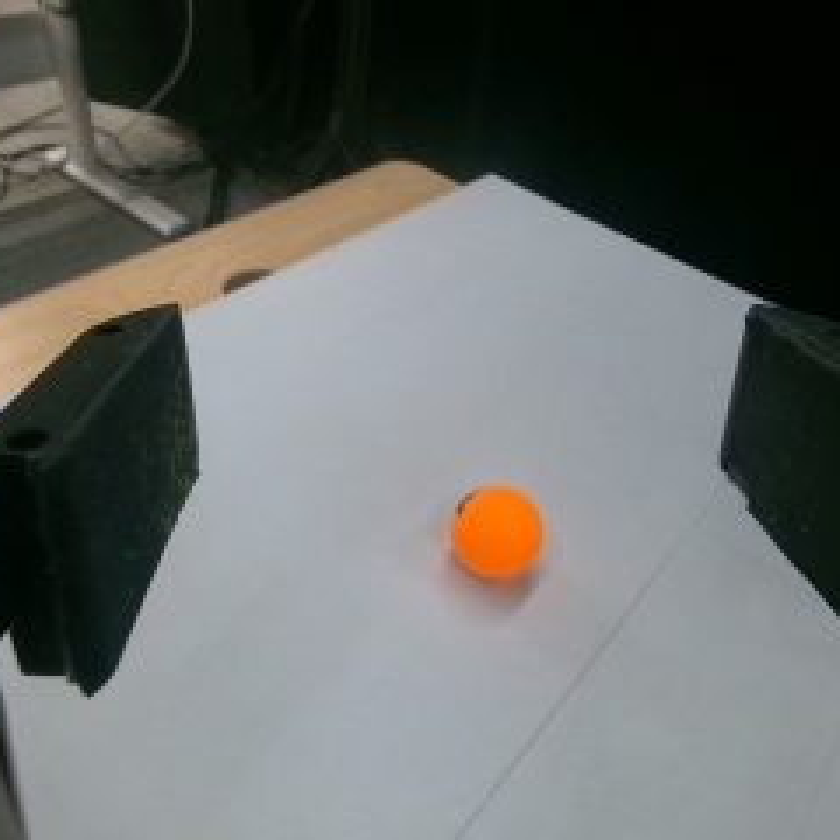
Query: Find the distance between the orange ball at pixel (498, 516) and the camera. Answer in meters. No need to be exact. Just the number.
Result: 0.32
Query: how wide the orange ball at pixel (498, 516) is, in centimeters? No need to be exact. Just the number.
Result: 4
